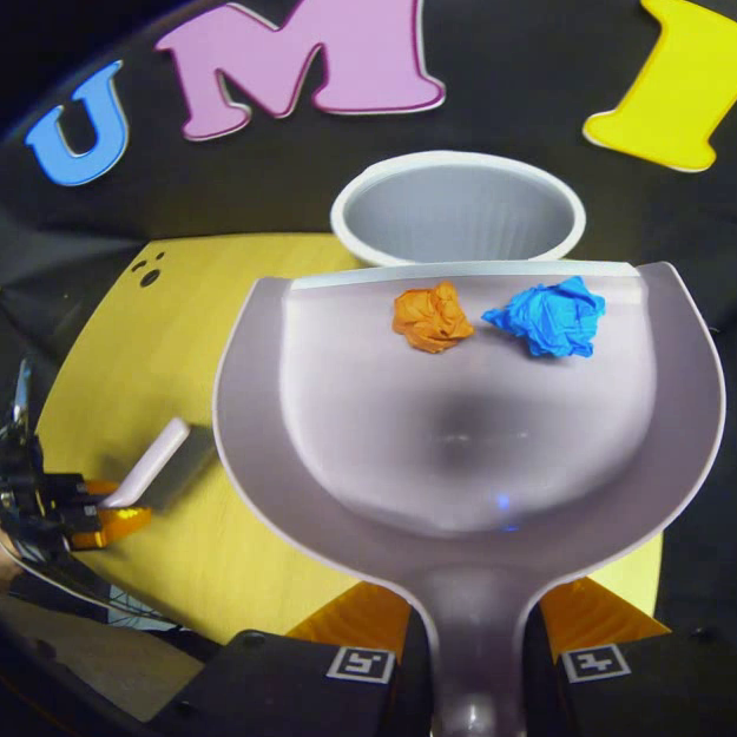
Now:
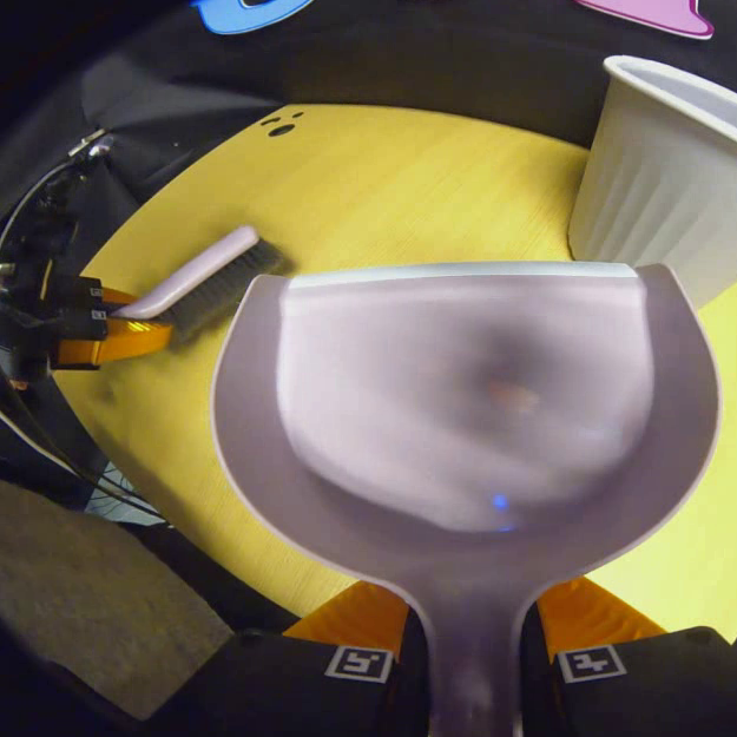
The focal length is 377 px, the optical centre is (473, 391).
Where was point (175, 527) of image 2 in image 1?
[187, 629]
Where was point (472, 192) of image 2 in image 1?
hidden
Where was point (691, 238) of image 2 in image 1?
hidden
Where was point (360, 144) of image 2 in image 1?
[217, 284]
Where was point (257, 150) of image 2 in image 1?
[138, 301]
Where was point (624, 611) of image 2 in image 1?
on the gripper
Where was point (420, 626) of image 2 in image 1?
on the gripper
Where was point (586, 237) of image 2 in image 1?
hidden
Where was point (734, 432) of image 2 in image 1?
hidden
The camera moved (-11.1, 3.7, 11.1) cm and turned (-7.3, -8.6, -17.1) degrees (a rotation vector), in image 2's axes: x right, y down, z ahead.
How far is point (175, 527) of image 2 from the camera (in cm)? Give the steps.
Match in image 1: (187, 629)
Lens distortion: too large to triangulate
Depth ≈ 27.0 cm
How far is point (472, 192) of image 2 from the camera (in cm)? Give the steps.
Match in image 1: hidden, so can't triangulate
Depth ≈ 41.9 cm
